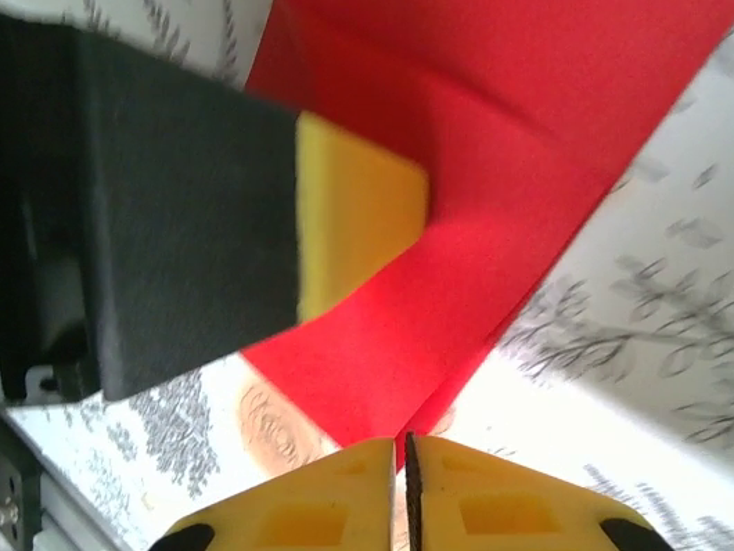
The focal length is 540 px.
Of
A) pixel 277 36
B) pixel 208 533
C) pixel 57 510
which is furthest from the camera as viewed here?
pixel 57 510

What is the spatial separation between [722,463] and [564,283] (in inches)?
1.68

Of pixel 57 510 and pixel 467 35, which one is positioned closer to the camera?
pixel 467 35

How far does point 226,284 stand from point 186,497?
0.159m

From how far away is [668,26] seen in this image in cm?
8.5

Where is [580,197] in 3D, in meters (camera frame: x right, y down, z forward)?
(0.041, -0.015, 0.100)

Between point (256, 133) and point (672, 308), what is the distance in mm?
78

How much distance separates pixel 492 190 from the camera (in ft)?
0.364

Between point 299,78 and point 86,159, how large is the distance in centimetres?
6.9

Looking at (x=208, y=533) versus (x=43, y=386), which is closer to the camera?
(x=208, y=533)

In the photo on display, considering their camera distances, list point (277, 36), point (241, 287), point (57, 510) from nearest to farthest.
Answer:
point (241, 287) < point (277, 36) < point (57, 510)

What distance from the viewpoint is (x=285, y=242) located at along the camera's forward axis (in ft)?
0.299

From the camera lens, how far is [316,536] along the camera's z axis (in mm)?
72

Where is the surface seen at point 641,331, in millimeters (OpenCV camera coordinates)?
(52, 11, 99)

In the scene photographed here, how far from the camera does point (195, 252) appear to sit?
0.286 feet

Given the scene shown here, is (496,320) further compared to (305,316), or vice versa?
(496,320)

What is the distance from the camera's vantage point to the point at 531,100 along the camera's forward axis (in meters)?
0.102

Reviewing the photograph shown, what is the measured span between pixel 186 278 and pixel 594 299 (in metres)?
0.075

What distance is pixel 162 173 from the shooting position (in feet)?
0.269

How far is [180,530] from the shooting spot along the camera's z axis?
0.064m

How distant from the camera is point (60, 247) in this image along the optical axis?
0.288 ft

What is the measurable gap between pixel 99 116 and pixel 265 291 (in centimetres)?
3.6

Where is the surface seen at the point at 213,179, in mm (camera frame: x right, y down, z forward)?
(-24, -15, 85)
